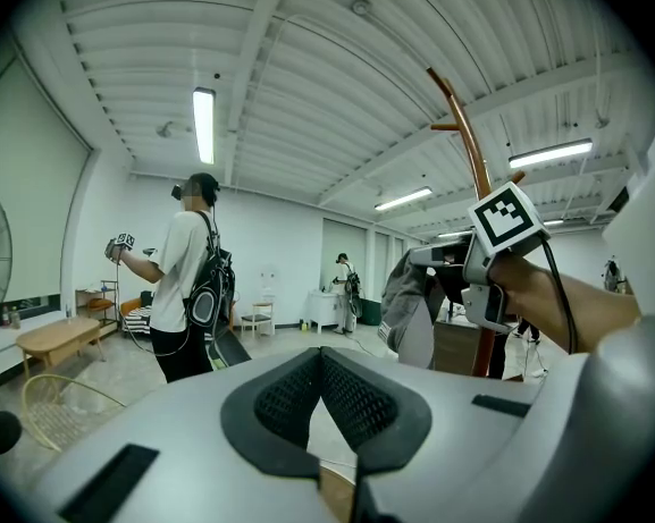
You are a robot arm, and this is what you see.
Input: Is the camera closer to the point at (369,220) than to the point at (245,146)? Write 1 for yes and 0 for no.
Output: 0
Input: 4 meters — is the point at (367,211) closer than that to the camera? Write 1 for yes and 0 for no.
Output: 0
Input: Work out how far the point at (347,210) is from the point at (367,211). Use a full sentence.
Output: A straight line from the point at (347,210) to the point at (367,211) would be 0.70 meters long.
